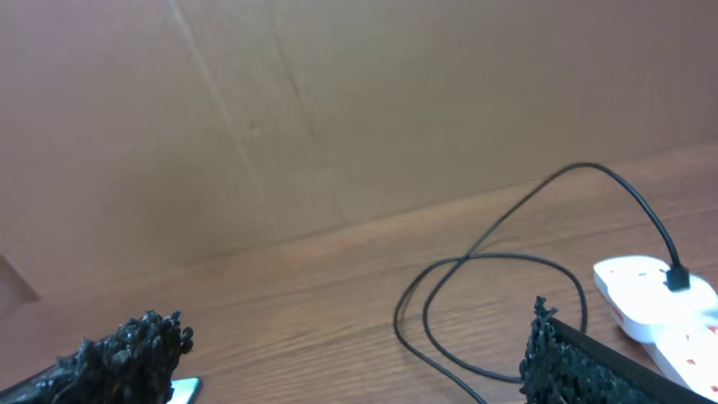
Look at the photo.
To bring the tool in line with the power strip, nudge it right.
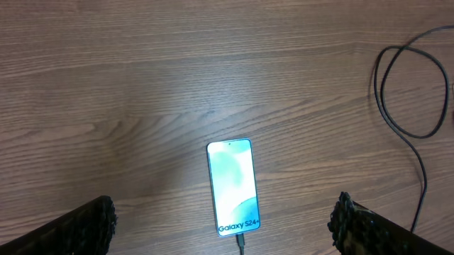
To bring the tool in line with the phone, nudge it right.
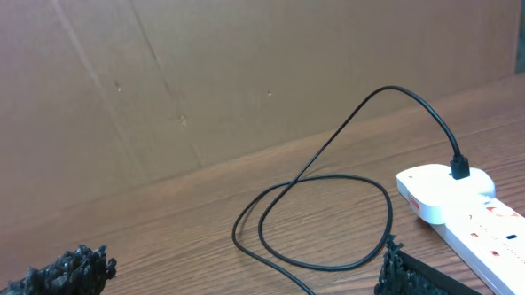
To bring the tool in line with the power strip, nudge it right.
